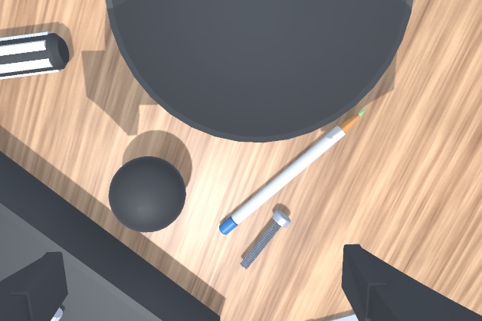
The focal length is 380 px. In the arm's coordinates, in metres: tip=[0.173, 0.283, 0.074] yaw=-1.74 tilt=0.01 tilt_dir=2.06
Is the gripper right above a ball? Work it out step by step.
Ball: pixel (147, 194)
Where the gripper would land: (213, 184)
Gap right in the image: about -0.032 m
Gap up in the image: about 0.010 m (measured in the arm's xy plane; from this camera angle, the point appears below the landing spot)
Image right, in the arm's axes = (cos(yaw), sin(yaw)) = (cos(-1.74), sin(-1.74)) = (-0.168, -0.986)
Image up, in the arm's axes = (-sin(yaw), cos(yaw)) = (0.986, -0.168)
Move = gap right * image right + gap up * image up = -0.032 * (-0.168, -0.986) + 0.010 * (0.986, -0.168) = (0.015, 0.030) m
New position = tip + move = (0.173, 0.283) + (0.015, 0.030) = (0.188, 0.313) m
Distance to move = sqrt(0.015^2 + 0.030^2) = 0.034 m
Lined up (within 0.02 m)? 0.034 >= 0.02, so no
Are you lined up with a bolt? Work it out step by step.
Bolt: pixel (266, 237)
Where the gripper would land: (213, 184)
Gap right in the image: about 0.033 m
Gap up in the image: about -0.033 m
Image right, in the arm's axes = (cos(yaw), sin(yaw)) = (cos(-1.74), sin(-1.74)) = (-0.168, -0.986)
Image up, in the arm's axes = (-sin(yaw), cos(yaw)) = (0.986, -0.168)
Move = gap right * image right + gap up * image up = 0.033 * (-0.168, -0.986) + (-0.033) * (0.986, -0.168) = (-0.038, -0.027) m
New position = tip + move = (0.173, 0.283) + (-0.038, -0.027) = (0.135, 0.256) m
Distance to move = sqrt((-0.038)^2 + (-0.027)^2) = 0.047 m
Lined up (within 0.02 m)? 0.047 >= 0.02, so no
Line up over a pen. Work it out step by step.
Pen: pixel (288, 175)
Where the gripper would land: (213, 184)
Gap right in the image: about 0.045 m
Gap up in the image: about 0.008 m
Image right, in the arm's axes = (cos(yaw), sin(yaw)) = (cos(-1.74), sin(-1.74)) = (-0.168, -0.986)
Image up, in the arm's axes = (-sin(yaw), cos(yaw)) = (0.986, -0.168)
Move = gap right * image right + gap up * image up = 0.045 * (-0.168, -0.986) + 0.008 * (0.986, -0.168) = (0.000, -0.046) m
New position = tip + move = (0.173, 0.283) + (0.000, -0.046) = (0.173, 0.237) m
Distance to move = sqrt(0.000^2 + (-0.046)^2) = 0.046 m
Already lined up (within 0.02 m)? 0.046 >= 0.02, so no
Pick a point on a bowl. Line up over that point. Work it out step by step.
Bowl: pixel (258, 40)
Where the gripper would land: (213, 184)
Gap right in the image: about 0.028 m
Gap up in the image: about 0.085 m
Image right, in the arm's axes = (cos(yaw), sin(yaw)) = (cos(-1.74), sin(-1.74)) = (-0.168, -0.986)
Image up, in the arm's axes = (-sin(yaw), cos(yaw)) = (0.986, -0.168)
Move = gap right * image right + gap up * image up = 0.028 * (-0.168, -0.986) + 0.085 * (0.986, -0.168) = (0.079, -0.042) m
New position = tip + move = (0.173, 0.283) + (0.079, -0.042) = (0.252, 0.241) m
Distance to move = sqrt(0.079^2 + (-0.042)^2) = 0.089 m
Already lined up (within 0.02 m)? 0.089 >= 0.02, so no
